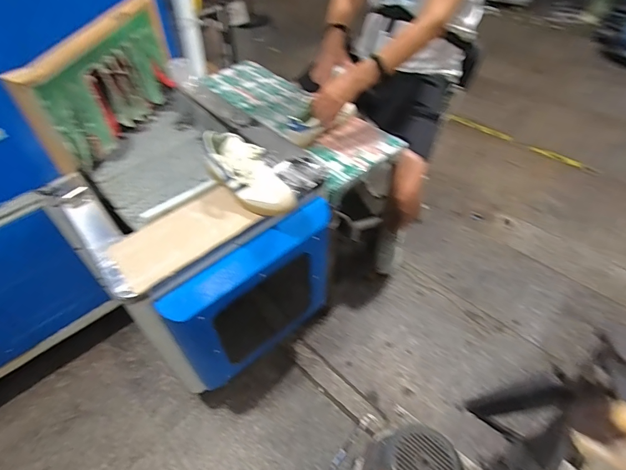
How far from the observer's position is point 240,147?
0.858 metres

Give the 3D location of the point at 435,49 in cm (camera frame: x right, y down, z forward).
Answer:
(34.5, -53.0, 111.3)

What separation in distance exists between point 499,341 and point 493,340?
0.023 m

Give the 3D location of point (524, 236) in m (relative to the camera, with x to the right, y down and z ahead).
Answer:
(1.033, 0.010, 1.972)

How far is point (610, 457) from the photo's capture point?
0.381 metres

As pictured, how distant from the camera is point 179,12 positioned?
4.238 ft

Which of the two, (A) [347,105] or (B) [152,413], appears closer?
(A) [347,105]

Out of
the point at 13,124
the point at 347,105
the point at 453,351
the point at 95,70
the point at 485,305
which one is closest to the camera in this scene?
the point at 13,124

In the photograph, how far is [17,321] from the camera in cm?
113.0

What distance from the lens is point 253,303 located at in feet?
4.265

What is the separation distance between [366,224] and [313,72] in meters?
0.831

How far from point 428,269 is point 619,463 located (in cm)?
139.7

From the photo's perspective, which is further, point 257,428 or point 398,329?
point 398,329

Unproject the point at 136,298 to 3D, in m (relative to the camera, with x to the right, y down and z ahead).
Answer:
(-0.368, 0.132, 0.747)

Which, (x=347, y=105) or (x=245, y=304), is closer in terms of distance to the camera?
(x=347, y=105)

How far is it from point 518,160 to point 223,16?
6.248 feet

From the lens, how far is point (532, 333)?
1576 millimetres

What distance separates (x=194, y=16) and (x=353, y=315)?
1.301 meters

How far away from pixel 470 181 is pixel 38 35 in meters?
2.088

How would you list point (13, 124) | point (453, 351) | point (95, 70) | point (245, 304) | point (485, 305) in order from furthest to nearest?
1. point (485, 305)
2. point (453, 351)
3. point (245, 304)
4. point (95, 70)
5. point (13, 124)

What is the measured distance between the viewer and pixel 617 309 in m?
1.689

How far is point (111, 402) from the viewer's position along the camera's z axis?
1.362 m

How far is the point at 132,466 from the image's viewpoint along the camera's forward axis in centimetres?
121.8
